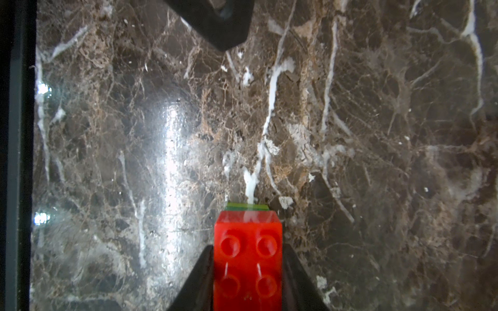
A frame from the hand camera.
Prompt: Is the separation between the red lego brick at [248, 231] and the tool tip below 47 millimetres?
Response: yes

